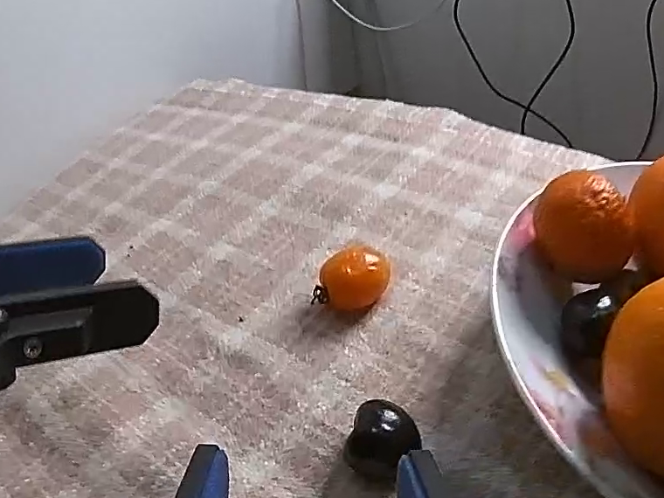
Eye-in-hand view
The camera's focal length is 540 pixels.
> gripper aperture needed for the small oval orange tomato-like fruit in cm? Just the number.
2.7
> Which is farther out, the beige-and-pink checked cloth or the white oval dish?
beige-and-pink checked cloth
